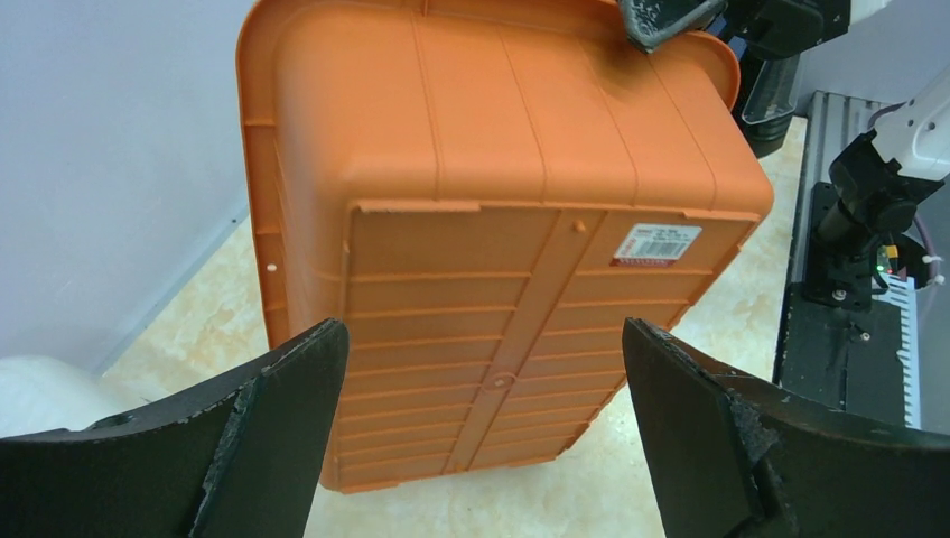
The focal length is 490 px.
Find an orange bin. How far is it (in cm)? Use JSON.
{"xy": [509, 184], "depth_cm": 18.3}
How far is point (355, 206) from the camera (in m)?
0.171
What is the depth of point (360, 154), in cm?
17.0
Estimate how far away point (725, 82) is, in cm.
27.1
